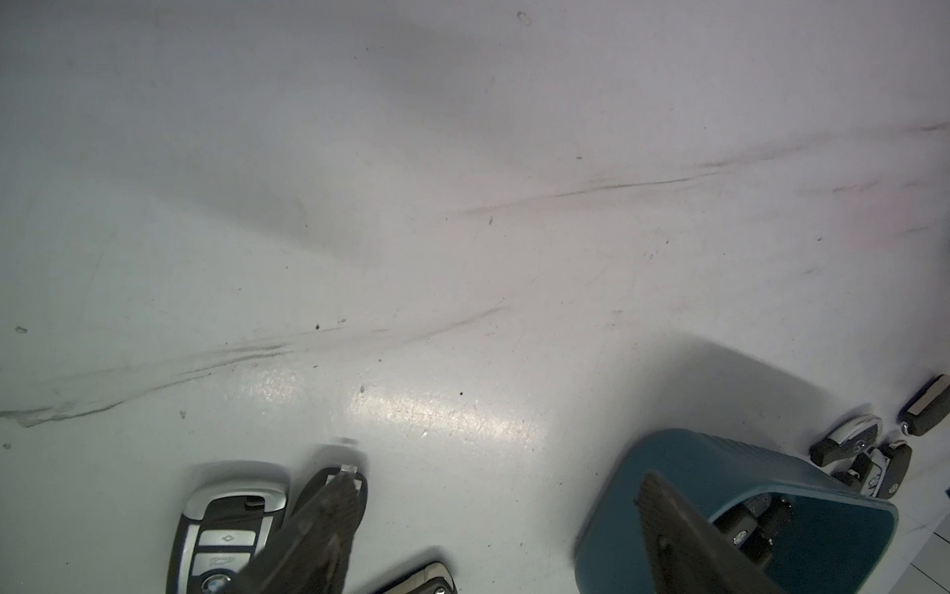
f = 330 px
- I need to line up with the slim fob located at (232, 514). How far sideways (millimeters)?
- Left 115 millimeters
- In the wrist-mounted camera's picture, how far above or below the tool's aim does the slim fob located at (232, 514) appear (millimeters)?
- Down 62 millimeters
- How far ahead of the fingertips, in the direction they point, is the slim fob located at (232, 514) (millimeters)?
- Approx. 31 millimeters
